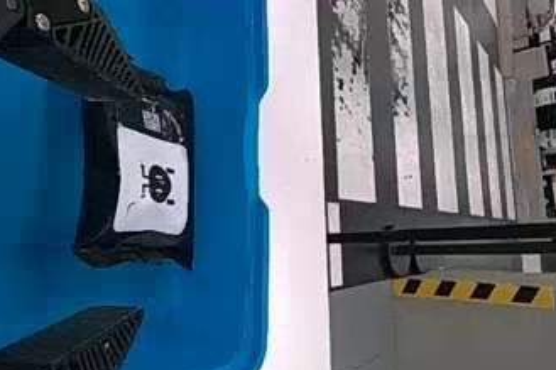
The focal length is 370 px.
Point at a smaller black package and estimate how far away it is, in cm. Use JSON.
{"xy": [134, 228], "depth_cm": 22.2}
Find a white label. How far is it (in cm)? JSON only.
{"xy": [152, 208], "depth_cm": 23.4}
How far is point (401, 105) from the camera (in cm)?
261.9
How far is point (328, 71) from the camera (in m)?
1.92
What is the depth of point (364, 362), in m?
1.93
